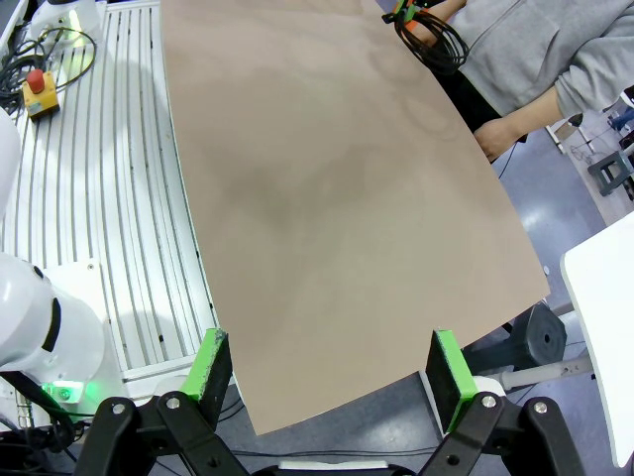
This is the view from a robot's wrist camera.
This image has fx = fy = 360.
<question>What's the distance to the spot at (579, 334) from the camera position? Give it in cm. Round it. Answer in JSON.</question>
<answer>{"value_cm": 175}</answer>
<question>the spot at (559, 181) or the spot at (348, 423) nearer to camera
Answer in JSON.</question>
<answer>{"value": "spot at (348, 423)"}</answer>
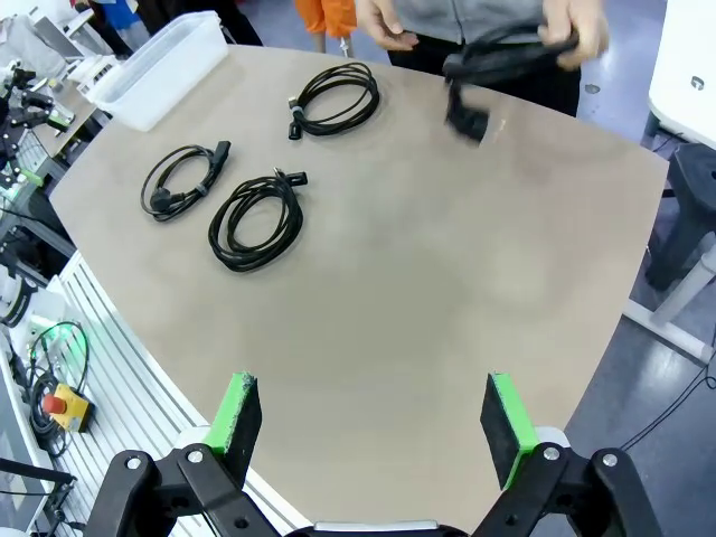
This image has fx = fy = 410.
<question>What's the distance to the spot at (523, 233) from the camera position? Give it in cm. Round it. Answer in JSON.</question>
<answer>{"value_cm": 43}</answer>
<question>the spot at (623, 344) or the spot at (336, 448) nearer to camera
Answer in JSON.</question>
<answer>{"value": "spot at (336, 448)"}</answer>
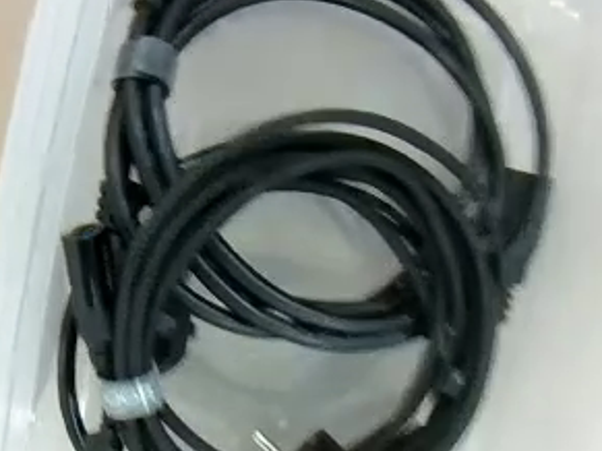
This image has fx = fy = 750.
<question>What's the distance to the spot at (342, 114) from the camera position? Give it in cm. Round it. Answer in JSON.</question>
<answer>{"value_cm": 27}</answer>
<question>the spot at (532, 7) or the spot at (63, 46) nearer to camera
Answer in JSON.</question>
<answer>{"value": "spot at (63, 46)"}</answer>
